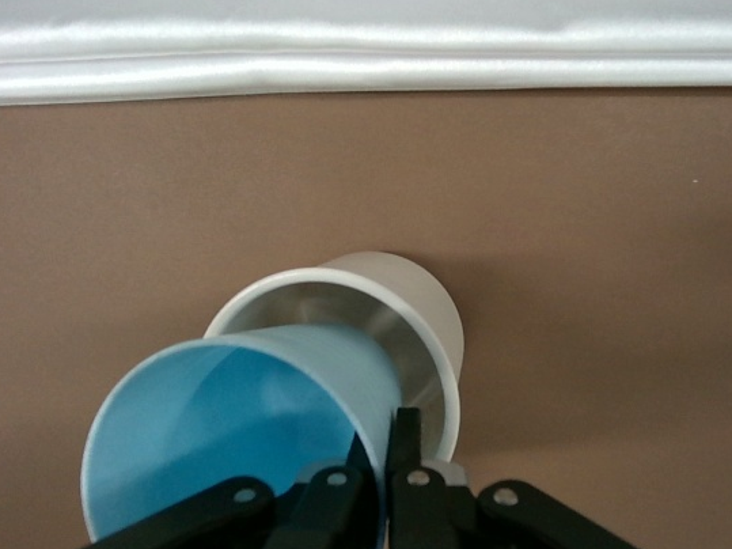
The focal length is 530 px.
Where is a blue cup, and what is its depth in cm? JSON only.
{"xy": [264, 404], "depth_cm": 19.6}
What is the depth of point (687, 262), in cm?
23.2
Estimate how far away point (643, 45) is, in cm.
21.6
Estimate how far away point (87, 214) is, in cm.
27.2
